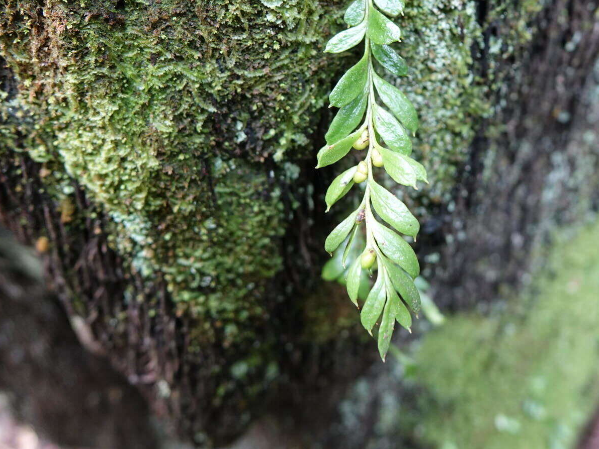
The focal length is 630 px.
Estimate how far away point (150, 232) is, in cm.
18.9
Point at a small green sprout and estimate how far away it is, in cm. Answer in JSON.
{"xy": [384, 149], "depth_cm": 15.9}
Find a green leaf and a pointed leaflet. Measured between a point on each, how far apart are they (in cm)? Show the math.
Green leaf: pixel (374, 303), depth ≈ 15.7 cm
Pointed leaflet: pixel (386, 328), depth ≈ 15.7 cm
Offset in the image plane ≈ 0.7 cm
Depth offset = 15.7 − 15.7 = 0.0 cm
Straight-line distance = √(offset in the image plane² + depth offset²) = √(0.7² + 0.0²) = 0.7 cm
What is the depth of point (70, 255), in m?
0.208
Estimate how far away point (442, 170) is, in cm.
22.0
